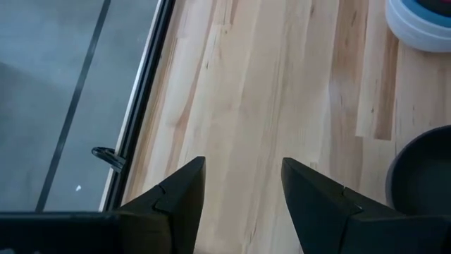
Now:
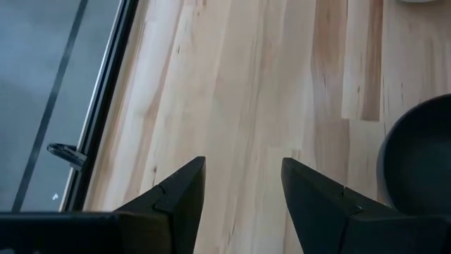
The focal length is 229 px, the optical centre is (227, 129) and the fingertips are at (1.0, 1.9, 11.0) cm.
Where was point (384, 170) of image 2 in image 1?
[392, 183]
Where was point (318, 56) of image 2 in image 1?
[336, 76]
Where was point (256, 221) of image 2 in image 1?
[275, 223]
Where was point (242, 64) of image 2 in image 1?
[266, 82]
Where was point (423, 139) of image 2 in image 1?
[431, 161]
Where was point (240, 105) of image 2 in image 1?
[264, 119]
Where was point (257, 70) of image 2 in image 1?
[280, 89]
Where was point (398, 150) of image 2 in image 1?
[406, 169]
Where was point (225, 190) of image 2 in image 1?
[248, 194]
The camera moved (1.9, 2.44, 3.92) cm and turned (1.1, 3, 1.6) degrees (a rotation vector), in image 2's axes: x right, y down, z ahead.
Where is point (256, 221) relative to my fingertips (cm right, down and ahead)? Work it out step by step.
Same point in image 1: (275, 223)
Lens distortion: small
Without the rotation = (275, 223) rotated by (-1.1, -3, -1.6) degrees = (266, 226)
Shift in x = 266 − 256 = 10 px
Pixels from centre = 266 − 227 = 39 px
Depth = (focal length × move right − pixels from centre × move ahead) ÷ shift = (229 × 1.9 − 39 × 3.92) ÷ 10 = (435.1 − 152.88) ÷ 10 = 282.22 ÷ 10 = 28.2 cm
Right of the camera ≈ 3.6 cm
Down from the camera ≈ 11.5 cm
From the fingertips = (right, down, depth) − fingertips = (3.6, 11.5, 28.2) − (1.0, 1.9, 11.0) = (2.6, 9.6, 17.2) cm
Would closing now pinch that exact spot? no
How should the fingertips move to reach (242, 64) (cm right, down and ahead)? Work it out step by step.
Same point in image 1: (266, 82)
Lens distortion: small
Without the rotation = (266, 82) rotated by (-1.1, -3, -1.6) degrees = (252, 86)
Shift in y = 86 − 64 = 22 px
Pixels from centre = 86 − 129 = -43 px
Depth = (focal length × move down − pixels from centre × move ahead) ÷ shift = (229 × 2.44 − (-43) × 3.92) ÷ 22 = (558.76 − (-168.56)) ÷ 22 = 727.32 ÷ 22 = 33.1 cm
Right of the camera = (x − centre x) × depth ÷ focal length = (242 − 227) × 33.1 ÷ 229 = 2.2 cm
Down from the camera = (y − centre y) × depth ÷ focal length = (64 − 129) × 33.1 ÷ 229 = -9.4 cm
From the fingertips = (right, down, depth) − fingertips = (2.2, -9.4, 33.1) − (1.0, 1.9, 11.0) = (1.2, -11.3, 22.1) cm
Would closing now pinch that exact spot? no
